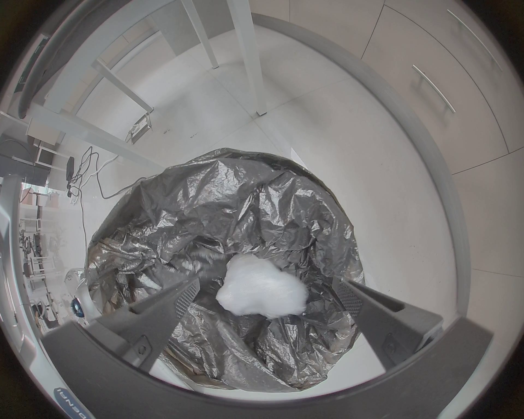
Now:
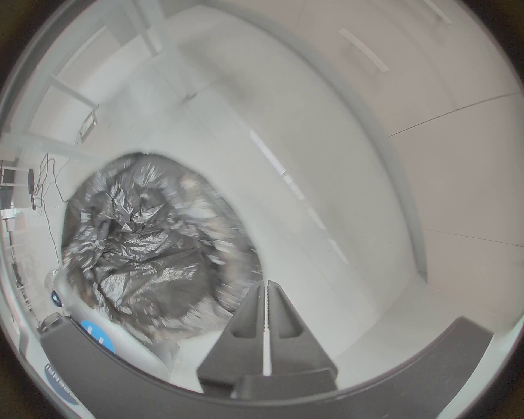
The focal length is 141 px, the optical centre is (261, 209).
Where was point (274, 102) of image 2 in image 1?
[345, 131]
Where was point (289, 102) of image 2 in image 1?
[359, 133]
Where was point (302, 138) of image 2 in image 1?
[372, 171]
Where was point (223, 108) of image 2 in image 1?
[294, 131]
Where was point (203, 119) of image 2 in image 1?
[273, 140]
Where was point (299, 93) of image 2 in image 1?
[366, 124]
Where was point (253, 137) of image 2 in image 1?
[326, 165]
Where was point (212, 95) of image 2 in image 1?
[283, 117]
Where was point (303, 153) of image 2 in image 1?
[373, 188]
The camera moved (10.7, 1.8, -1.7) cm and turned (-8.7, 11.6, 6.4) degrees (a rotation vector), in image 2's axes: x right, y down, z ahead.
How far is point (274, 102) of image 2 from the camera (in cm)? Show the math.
In image 1: (345, 131)
Lens distortion: too large to triangulate
Estimated depth ≈ 36.3 cm
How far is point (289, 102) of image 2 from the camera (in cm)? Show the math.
In image 1: (359, 133)
Lens distortion: too large to triangulate
Estimated depth ≈ 36.7 cm
